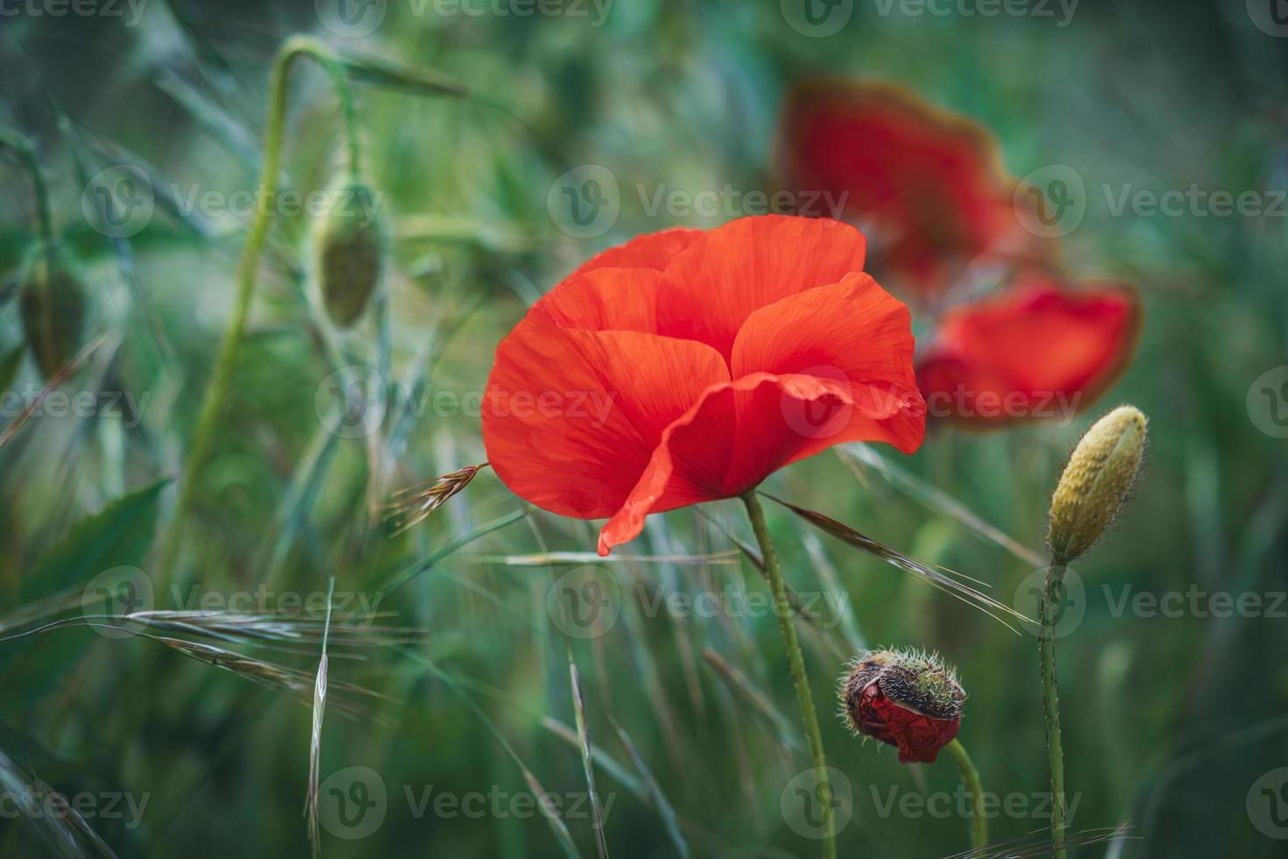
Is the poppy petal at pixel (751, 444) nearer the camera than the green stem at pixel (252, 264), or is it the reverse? Depth-wise, of the poppy petal at pixel (751, 444) and the green stem at pixel (252, 264), the nearer is the poppy petal.
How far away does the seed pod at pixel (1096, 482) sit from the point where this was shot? Measured from the camera, the seed pod at pixel (1096, 482) is 16.7 centimeters away.
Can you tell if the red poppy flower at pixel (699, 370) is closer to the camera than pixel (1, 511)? yes
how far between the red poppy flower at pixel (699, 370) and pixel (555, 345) The 3D distance between the red poppy flower at pixel (699, 370) and pixel (555, 345) comes to 1.8 centimeters.
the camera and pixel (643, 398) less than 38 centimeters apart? yes
